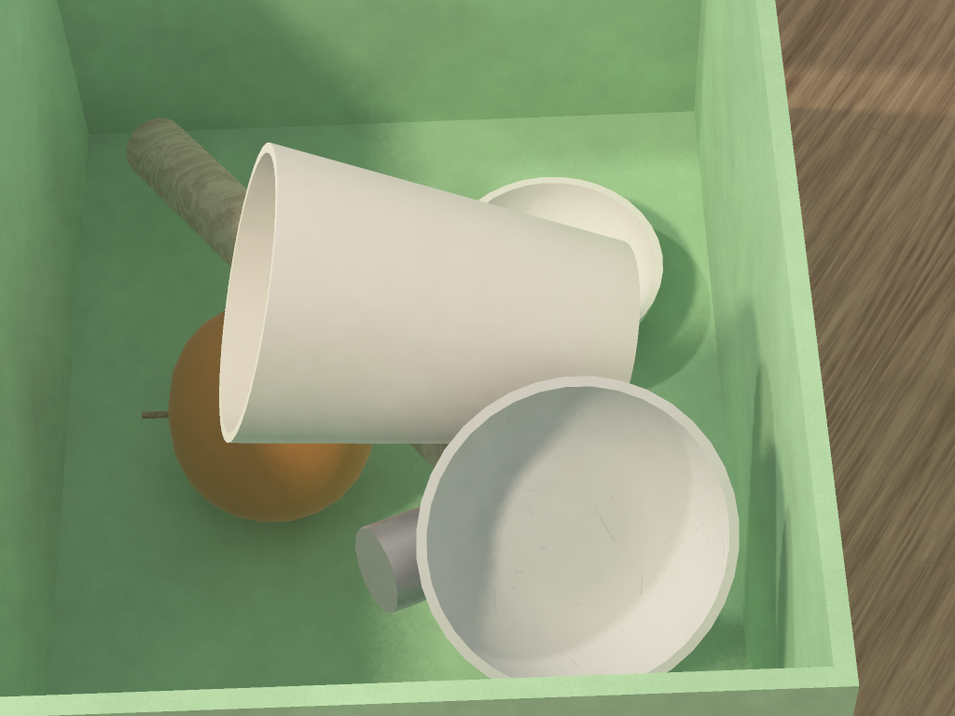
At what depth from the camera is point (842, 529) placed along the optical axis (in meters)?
0.955

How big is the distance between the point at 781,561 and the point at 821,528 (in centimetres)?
9.7

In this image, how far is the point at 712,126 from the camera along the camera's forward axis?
983 millimetres

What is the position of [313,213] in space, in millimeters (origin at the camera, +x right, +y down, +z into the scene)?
(-47, -41, 746)

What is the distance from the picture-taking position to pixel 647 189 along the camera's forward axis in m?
1.042

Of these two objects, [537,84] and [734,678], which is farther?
[537,84]

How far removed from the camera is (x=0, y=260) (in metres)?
0.864

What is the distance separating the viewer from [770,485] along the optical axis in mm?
818

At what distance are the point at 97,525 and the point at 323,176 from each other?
0.251m

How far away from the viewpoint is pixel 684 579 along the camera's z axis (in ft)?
2.523

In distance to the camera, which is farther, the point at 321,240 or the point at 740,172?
the point at 740,172

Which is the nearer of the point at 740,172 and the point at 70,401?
the point at 740,172

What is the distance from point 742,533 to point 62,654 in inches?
9.70

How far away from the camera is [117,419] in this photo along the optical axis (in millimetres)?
987

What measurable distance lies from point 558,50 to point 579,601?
1.054 ft

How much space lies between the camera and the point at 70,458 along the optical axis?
0.978 metres

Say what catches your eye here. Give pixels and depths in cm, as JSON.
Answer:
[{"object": "bowl", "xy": [577, 532], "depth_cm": 77.4}]

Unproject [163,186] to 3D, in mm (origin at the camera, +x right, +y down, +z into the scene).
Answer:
(-118, -64, 975)
